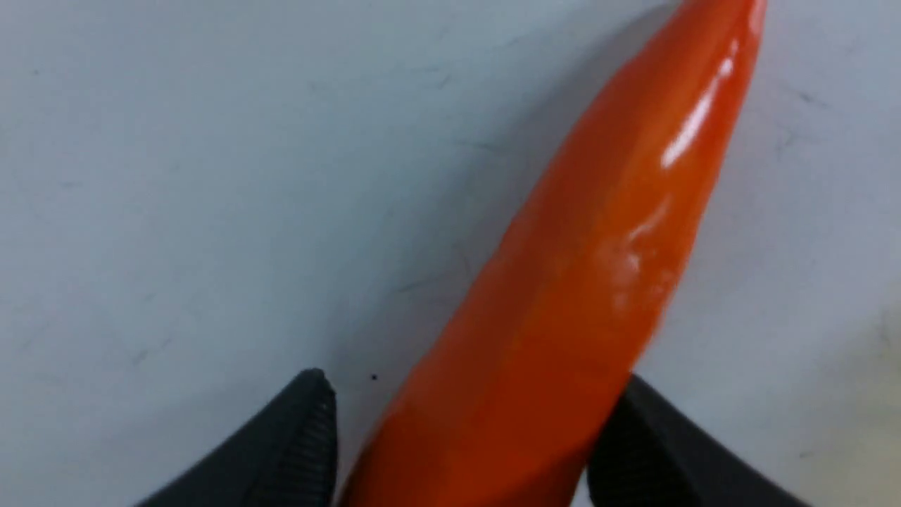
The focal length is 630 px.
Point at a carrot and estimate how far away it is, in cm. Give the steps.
Position in the image: (577, 267)
Opposite edges: (509, 227), (660, 315)
Size in pixels = sqrt((660 - 509)^2 + (315 - 227)^2) = 175 px
Actual size: about 2.5 cm
Distance = focal length * actual size / size in pixels = 630 * 2.5 / 175 = 9.0 cm
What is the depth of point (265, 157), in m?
0.12
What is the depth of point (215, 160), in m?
0.12
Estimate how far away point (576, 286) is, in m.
0.09
